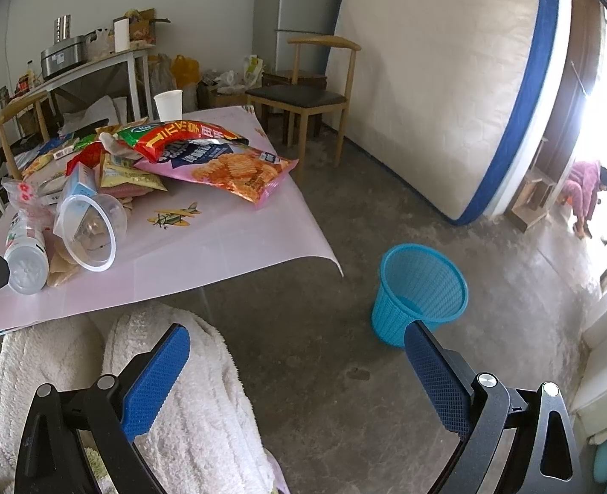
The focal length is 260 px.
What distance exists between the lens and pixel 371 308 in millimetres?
768

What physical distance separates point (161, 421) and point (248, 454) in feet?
0.339

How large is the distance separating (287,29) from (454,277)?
1946mm

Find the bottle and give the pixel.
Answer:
[28, 255]

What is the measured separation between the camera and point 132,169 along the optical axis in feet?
0.969

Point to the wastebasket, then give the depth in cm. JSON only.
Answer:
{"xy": [420, 293], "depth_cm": 71.8}

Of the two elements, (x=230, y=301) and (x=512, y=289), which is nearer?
(x=230, y=301)

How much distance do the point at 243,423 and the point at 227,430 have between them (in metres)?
0.059

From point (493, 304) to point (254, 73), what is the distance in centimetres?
212.1

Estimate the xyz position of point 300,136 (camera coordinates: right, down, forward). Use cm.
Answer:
(-1.1, -47.0, 104.8)

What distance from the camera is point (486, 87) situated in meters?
0.743

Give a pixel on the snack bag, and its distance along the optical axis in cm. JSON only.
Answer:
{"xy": [241, 174], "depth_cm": 31.8}

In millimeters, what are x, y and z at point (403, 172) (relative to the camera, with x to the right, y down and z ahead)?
(545, -408, 1320)

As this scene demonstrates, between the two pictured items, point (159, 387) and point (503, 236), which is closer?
point (159, 387)

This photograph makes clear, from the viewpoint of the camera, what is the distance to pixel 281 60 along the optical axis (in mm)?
1609

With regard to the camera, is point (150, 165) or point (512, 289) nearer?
point (150, 165)

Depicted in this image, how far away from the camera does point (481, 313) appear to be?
766 mm

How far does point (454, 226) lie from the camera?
3.662 ft

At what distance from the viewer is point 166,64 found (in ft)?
4.292

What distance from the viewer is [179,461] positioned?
0.147 meters

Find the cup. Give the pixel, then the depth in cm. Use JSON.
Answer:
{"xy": [92, 229], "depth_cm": 24.5}
